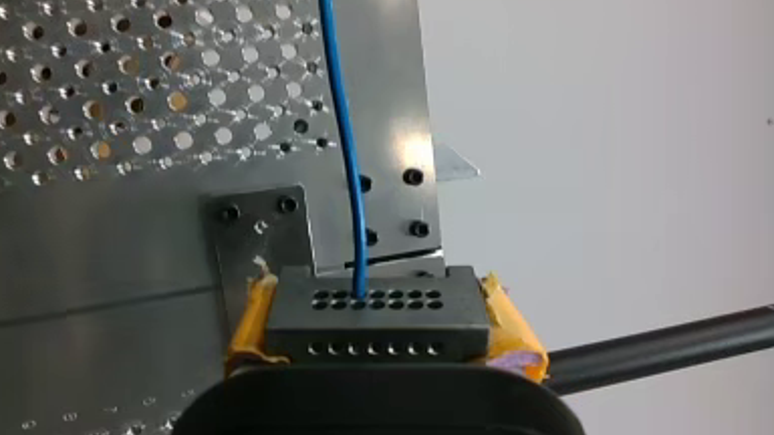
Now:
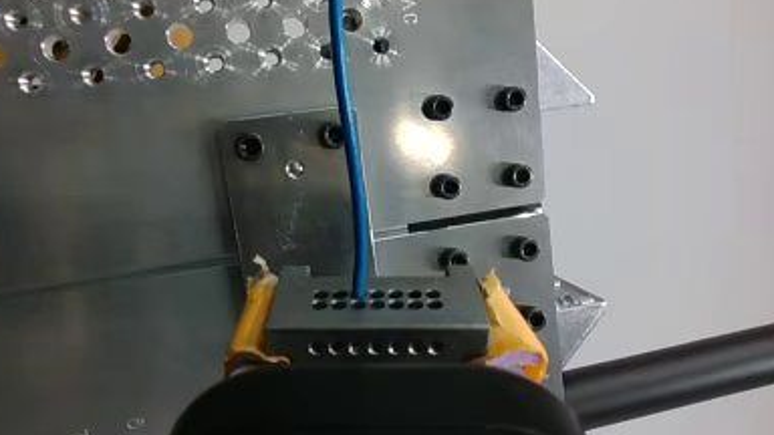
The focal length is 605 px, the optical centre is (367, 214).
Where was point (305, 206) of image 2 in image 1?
[268, 252]
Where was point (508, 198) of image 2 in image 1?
[413, 244]
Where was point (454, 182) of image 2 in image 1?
[374, 233]
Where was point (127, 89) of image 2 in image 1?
[148, 175]
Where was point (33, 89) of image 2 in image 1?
[85, 176]
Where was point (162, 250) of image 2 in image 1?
[170, 283]
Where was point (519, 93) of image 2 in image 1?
[418, 173]
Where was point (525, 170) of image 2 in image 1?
[424, 225]
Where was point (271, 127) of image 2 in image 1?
[244, 200]
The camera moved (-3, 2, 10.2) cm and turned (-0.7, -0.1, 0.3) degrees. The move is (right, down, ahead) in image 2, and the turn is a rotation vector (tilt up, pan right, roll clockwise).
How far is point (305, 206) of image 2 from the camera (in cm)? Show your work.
Match in image 1: (268, 252)
Lens distortion: small
Corrected for the turn = (268, 252) rotated by (0.7, 0.1, -0.3) degrees = (269, 245)
Shift in y = 245 - 206 = 39 px
Pixels from centre = 245 - 214 = 31 px
Depth = (focal length × move down - pixels from centre × move ahead) / shift = (605 × 2 - 31 × 10.2) / 39 = (1210 - 316.2) / 39 = 893.8 / 39 = 22.9 cm
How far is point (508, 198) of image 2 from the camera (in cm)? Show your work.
Match in image 1: (413, 244)
Lens distortion: small
Corrected for the turn = (413, 244) rotated by (0.7, 0.1, -0.3) degrees = (414, 236)
Shift in x = 414 - 508 = -94 px
Pixels from centre = 414 - 367 = 47 px
Depth = (focal length × move right - pixels from centre × move ahead) / shift = (605 × (-3) - 47 × 10.2) / (-94) = (-1815 - 479.4) / (-94) = -2294.4 / (-94) = 24.4 cm
